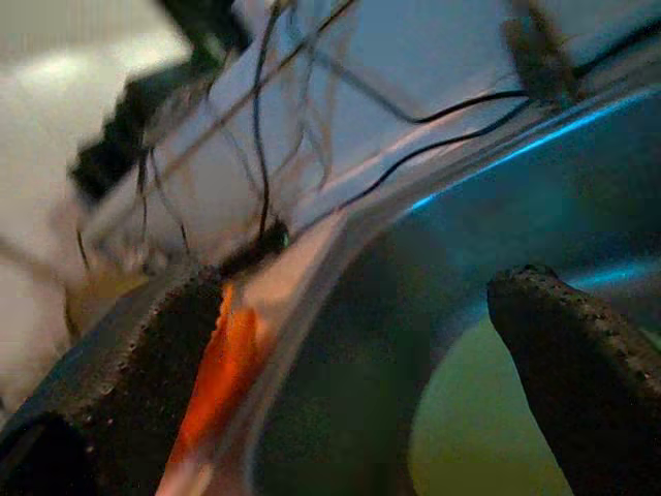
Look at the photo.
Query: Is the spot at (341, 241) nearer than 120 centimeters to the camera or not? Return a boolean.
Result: True
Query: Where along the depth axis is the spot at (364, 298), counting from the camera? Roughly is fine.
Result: Approximately 43 centimeters
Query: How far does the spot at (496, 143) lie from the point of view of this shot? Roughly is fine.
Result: Approximately 41 centimeters
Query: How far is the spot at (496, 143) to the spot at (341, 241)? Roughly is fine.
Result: Approximately 20 centimeters
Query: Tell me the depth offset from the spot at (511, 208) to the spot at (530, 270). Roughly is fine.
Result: Approximately -32 centimeters
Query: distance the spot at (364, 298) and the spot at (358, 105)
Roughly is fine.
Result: Approximately 23 centimeters
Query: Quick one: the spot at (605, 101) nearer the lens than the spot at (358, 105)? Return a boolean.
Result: True
